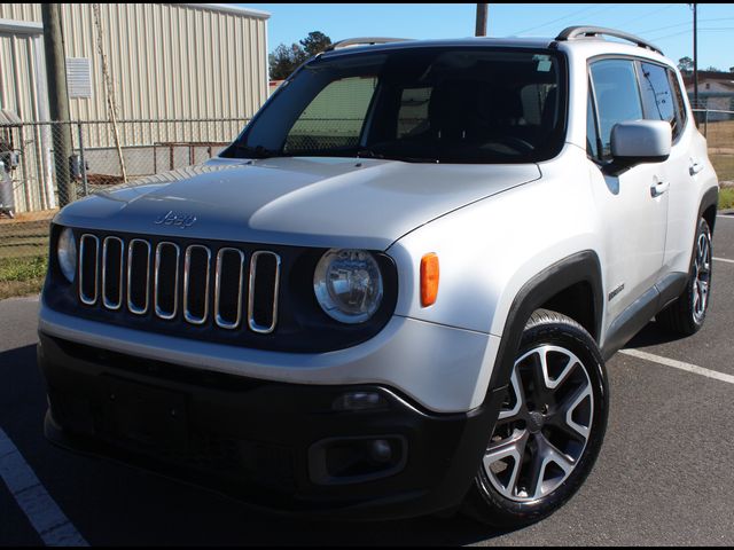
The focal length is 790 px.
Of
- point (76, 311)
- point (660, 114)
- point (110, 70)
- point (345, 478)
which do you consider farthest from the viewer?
point (110, 70)

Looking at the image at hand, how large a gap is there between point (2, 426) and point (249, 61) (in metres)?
17.6

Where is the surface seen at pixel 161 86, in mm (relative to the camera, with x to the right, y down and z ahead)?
(-4817, -4414, 18453)

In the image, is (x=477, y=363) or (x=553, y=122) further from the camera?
(x=553, y=122)

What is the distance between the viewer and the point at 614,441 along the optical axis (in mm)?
3928

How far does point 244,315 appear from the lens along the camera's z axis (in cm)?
262

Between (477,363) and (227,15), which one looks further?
(227,15)

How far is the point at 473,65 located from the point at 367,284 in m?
1.92

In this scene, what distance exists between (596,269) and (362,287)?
133 cm

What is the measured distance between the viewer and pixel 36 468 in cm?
365

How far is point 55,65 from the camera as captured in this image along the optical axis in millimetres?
10078

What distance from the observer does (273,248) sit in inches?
102

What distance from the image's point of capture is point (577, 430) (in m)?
3.23

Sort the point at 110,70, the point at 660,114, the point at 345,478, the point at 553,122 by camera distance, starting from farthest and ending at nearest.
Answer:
the point at 110,70, the point at 660,114, the point at 553,122, the point at 345,478

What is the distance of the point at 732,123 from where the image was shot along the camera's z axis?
47.5 meters

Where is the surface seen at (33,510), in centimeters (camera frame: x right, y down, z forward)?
(-138, 97, 326)

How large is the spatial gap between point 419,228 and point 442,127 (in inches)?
55.8

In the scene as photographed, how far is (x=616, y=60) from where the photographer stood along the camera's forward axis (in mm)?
4301

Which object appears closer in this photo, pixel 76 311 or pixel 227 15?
pixel 76 311

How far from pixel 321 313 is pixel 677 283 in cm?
307

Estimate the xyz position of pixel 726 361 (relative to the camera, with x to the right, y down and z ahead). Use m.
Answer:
(2.36, 0.57, 5.19)

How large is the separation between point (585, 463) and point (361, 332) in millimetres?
1352

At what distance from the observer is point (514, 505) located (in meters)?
3.00
